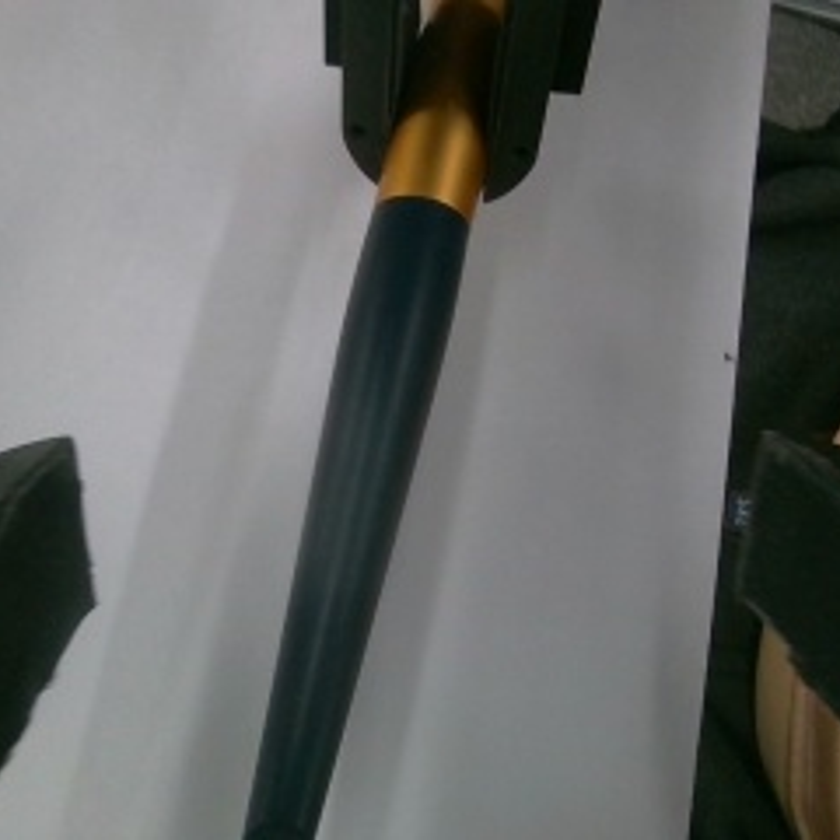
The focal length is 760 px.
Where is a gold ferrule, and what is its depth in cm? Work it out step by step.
Position in the image: (435, 166)
Edges: (407, 92), (485, 110)
Apparent size = √((485 - 407)² + (110 - 92)²) = 80 px
Actual size ≈ 1.4 cm
Depth = focal length × actual size / apparent size = 760 × 1.4 / 80 = 13.3 cm
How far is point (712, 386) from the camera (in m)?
0.181
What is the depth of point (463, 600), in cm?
16.3
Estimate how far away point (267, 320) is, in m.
0.180
